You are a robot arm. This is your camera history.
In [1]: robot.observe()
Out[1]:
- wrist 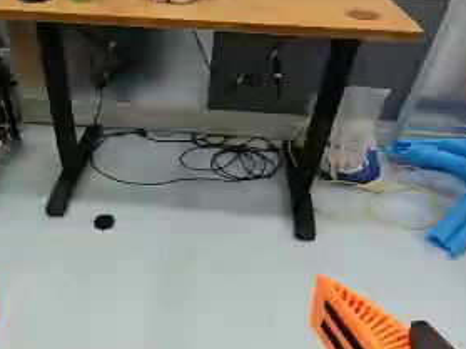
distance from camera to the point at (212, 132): 1.88 m
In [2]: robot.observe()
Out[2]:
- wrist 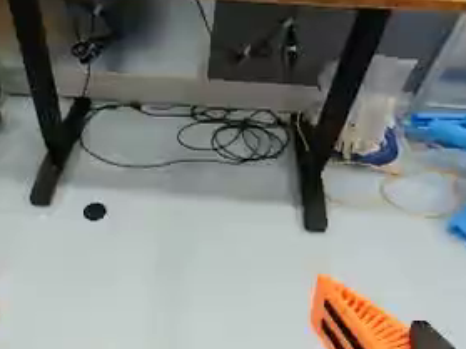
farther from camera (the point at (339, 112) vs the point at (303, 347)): the point at (339, 112)
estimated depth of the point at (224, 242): 1.21 m
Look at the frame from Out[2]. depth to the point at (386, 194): 1.49 m
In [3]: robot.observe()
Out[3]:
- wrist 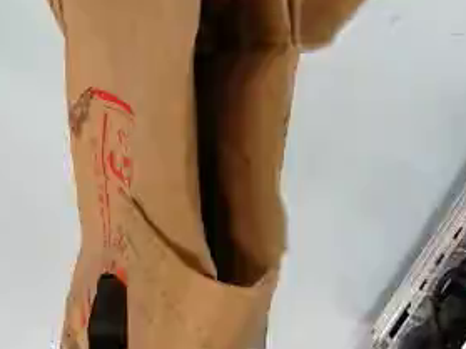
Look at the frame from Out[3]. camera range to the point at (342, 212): 0.77 m
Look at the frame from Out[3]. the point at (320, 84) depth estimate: 0.71 m
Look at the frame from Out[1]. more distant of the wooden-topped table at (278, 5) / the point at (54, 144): the point at (54, 144)
